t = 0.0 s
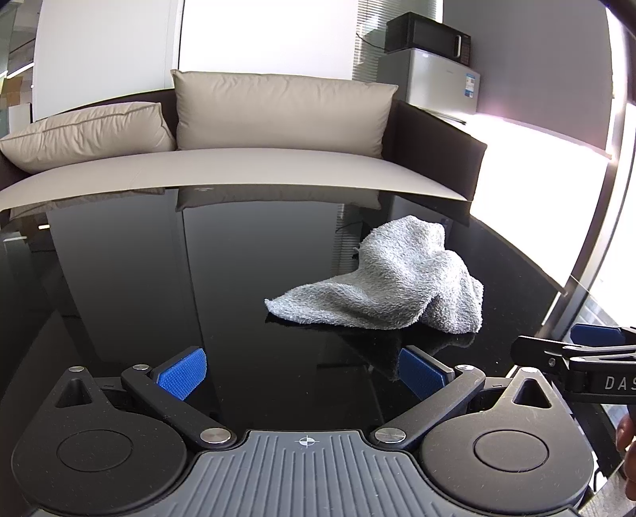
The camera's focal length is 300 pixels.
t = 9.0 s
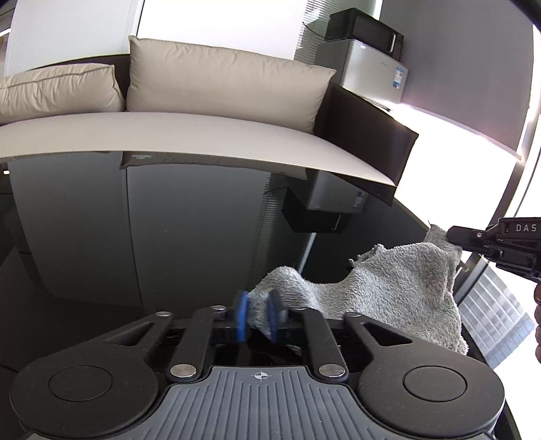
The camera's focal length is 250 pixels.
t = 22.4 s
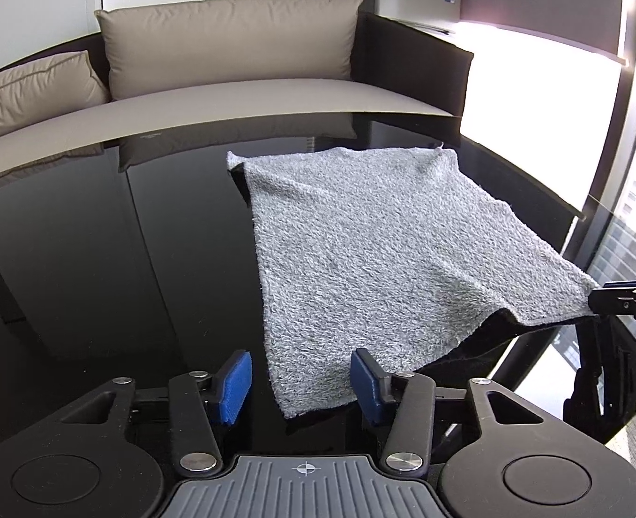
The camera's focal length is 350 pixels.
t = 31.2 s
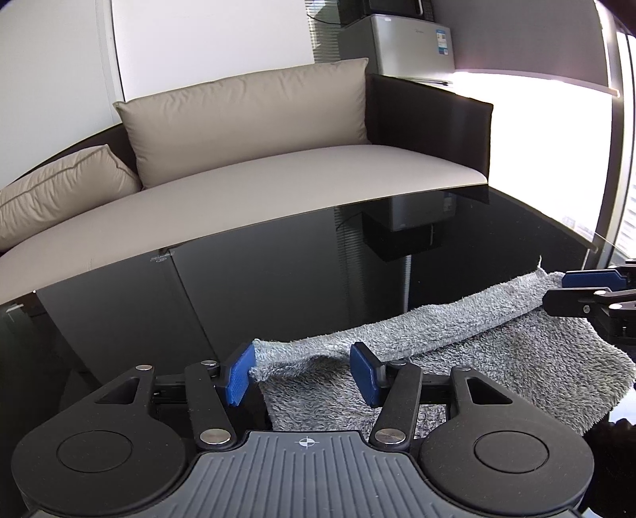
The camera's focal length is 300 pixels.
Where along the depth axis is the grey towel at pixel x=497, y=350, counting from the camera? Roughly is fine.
I'd estimate 0.17 m.
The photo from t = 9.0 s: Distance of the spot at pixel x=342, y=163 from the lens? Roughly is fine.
That's 0.73 m.
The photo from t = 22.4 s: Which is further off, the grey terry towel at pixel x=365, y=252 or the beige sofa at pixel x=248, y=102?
The beige sofa, by depth.
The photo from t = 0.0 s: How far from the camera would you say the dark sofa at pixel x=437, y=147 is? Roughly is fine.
I'd estimate 0.95 m.
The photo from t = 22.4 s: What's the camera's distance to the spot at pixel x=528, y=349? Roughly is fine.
Estimated at 0.18 m.
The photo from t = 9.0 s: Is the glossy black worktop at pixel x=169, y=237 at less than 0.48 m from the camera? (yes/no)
yes
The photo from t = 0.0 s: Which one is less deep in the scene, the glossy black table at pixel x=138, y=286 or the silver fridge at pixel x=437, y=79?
The glossy black table, by the look of it.
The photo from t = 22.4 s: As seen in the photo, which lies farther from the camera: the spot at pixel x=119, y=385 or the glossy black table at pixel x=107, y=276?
Looks like the glossy black table at pixel x=107, y=276.
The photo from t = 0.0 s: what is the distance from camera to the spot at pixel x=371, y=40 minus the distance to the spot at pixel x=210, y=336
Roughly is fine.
I'd say 1.18 m.
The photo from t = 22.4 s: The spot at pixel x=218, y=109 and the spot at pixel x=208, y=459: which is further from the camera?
That's the spot at pixel x=218, y=109.
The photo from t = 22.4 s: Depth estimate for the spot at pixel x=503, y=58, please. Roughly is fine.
I'd estimate 1.18 m.
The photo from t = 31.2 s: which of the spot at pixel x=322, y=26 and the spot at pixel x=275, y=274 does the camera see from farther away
The farther one is the spot at pixel x=322, y=26.
